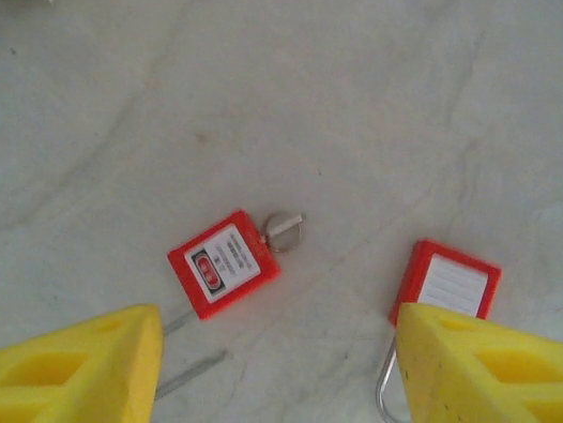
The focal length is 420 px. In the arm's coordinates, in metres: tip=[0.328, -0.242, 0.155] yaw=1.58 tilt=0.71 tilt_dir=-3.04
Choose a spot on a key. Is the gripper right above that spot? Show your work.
Key: at (283, 227)
Going straight down, the gripper lands at: (296, 298)
Error right in the picture ≈ -0.007 m
Error up in the picture ≈ 0.037 m
Picture right, in the arm's axes = (cos(yaw), sin(yaw)) = (cos(1.58), sin(1.58)) = (-0.009, 1.000)
Picture up, in the arm's axes = (-sin(yaw), cos(yaw)) = (-1.000, -0.009)
Move = error right · picture right + error up · picture up = -0.007 · (-0.009, 1.000) + 0.037 · (-1.000, -0.009) = (-0.037, -0.007) m
New position = tip + move = (0.328, -0.242) + (-0.037, -0.007) = (0.291, -0.249) m
Distance to move = √((-0.037)² + (-0.007)²) = 0.038 m
Lined up (within 0.02 m)? 0.038 ≥ 0.02, so no
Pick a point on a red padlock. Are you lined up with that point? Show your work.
Red padlock: at (221, 263)
Going straight down, the gripper lands at: (296, 298)
Error right in the picture ≈ -0.037 m
Error up in the picture ≈ 0.017 m
Picture right, in the arm's axes = (cos(yaw), sin(yaw)) = (cos(1.58), sin(1.58)) = (-0.009, 1.000)
Picture up, in the arm's axes = (-sin(yaw), cos(yaw)) = (-1.000, -0.009)
Move = error right · picture right + error up · picture up = -0.037 · (-0.009, 1.000) + 0.017 · (-1.000, -0.009) = (-0.017, -0.037) m
New position = tip + move = (0.328, -0.242) + (-0.017, -0.037) = (0.311, -0.279) m
Distance to move = √((-0.017)² + (-0.037)²) = 0.041 m
Lined up (within 0.02 m)? 0.041 ≥ 0.02, so no
